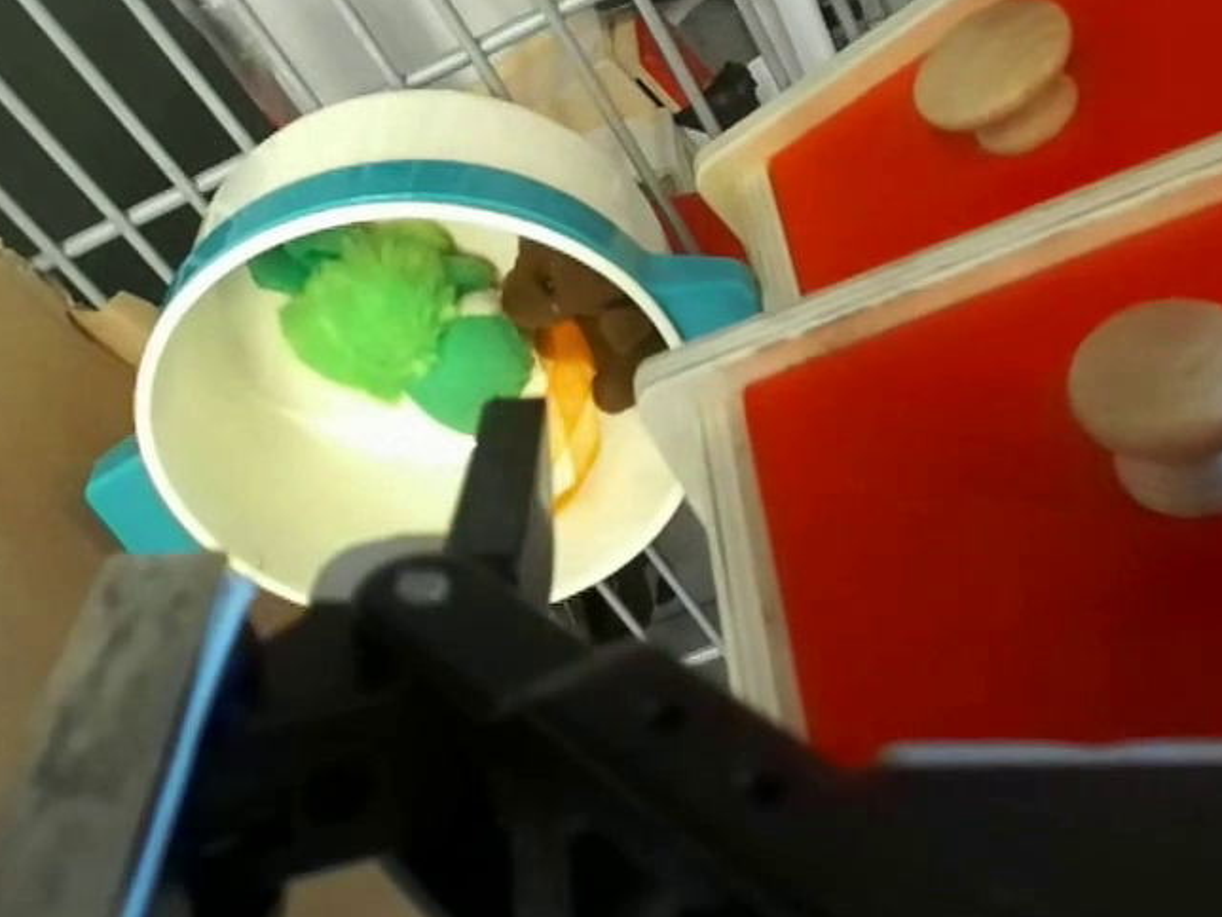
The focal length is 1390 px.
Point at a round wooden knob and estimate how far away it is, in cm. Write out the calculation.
Position in the image: (993, 90)
Endpoints: (912, 88), (1063, 71)
Size in pixels = sqrt((1063 - 912)^2 + (88 - 71)^2) = 152 px
Actual size: about 3.1 cm
Depth = focal length * actual size / size in pixels = 1390 * 3.1 / 152 = 28.3 cm
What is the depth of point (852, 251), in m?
0.28
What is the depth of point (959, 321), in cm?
21.9
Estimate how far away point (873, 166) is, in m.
0.29
